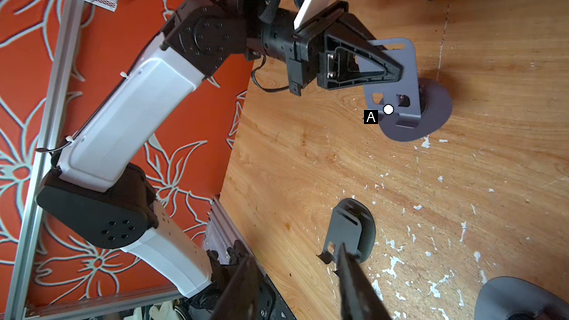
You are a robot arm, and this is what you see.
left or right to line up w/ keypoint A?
right
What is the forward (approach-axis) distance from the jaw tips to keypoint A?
roughly 23.0cm
